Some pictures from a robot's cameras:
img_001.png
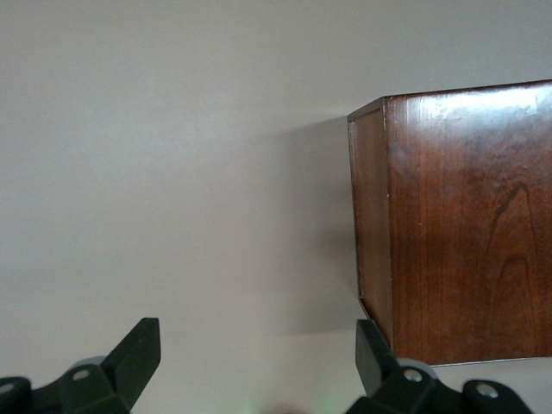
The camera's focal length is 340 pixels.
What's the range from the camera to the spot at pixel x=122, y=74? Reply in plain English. It's roughly 0.573 m from the lens.
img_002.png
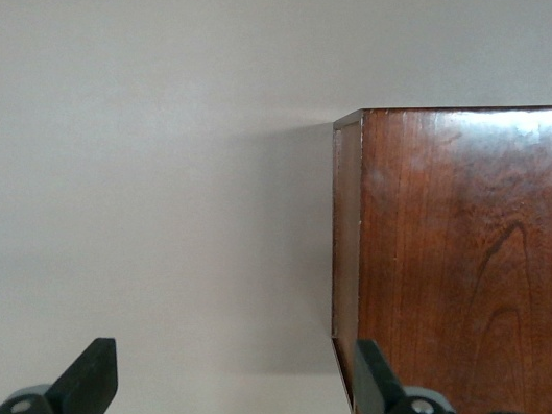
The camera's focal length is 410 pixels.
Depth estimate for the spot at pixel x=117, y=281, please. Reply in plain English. 0.642 m from the camera.
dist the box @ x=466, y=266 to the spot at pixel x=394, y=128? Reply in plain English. roughly 0.159 m
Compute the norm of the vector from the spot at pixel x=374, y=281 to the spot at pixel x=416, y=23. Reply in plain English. I get 0.393 m.
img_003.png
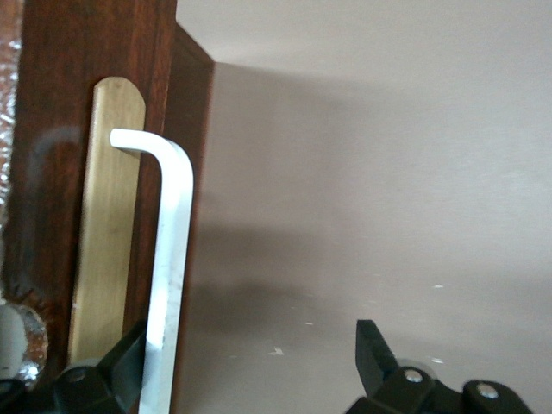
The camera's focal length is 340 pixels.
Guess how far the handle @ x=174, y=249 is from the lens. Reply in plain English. 0.127 m from the camera.
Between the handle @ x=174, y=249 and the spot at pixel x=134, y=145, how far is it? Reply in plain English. Looks like 0.045 m.
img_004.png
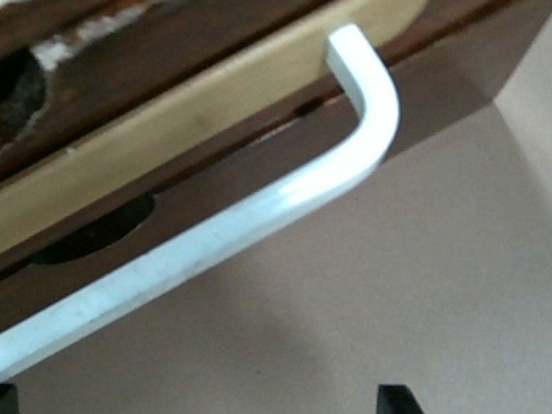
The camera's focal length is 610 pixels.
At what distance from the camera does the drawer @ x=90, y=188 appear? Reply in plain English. Close to 0.143 m.
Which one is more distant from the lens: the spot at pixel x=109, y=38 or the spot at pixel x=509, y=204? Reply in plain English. The spot at pixel x=509, y=204 sits farther back.
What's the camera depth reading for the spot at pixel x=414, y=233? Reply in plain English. Somewhere near 0.285 m.
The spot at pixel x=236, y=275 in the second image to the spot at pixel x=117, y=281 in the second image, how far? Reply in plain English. Looks like 0.194 m.
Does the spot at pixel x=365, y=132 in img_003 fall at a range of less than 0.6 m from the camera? yep
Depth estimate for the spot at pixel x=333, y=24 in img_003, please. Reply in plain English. Depth: 0.261 m.
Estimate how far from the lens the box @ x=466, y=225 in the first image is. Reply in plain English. I'd say 0.396 m.
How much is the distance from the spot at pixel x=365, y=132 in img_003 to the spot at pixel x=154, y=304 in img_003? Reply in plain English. The distance is about 0.196 m.
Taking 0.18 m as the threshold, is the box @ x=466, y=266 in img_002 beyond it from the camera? yep
